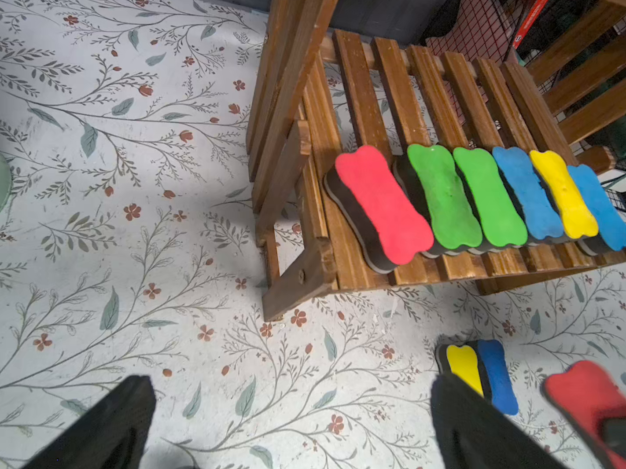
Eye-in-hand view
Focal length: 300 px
Prompt: Tell me whether the red eraser @ [597, 397] is left or right of the end effector. It may not be in the frame, in which case answer "n/a".
Response: I'm going with right.

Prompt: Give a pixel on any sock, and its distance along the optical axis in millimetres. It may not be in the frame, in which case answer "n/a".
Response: n/a

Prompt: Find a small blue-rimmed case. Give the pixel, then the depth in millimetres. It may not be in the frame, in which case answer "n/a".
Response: n/a

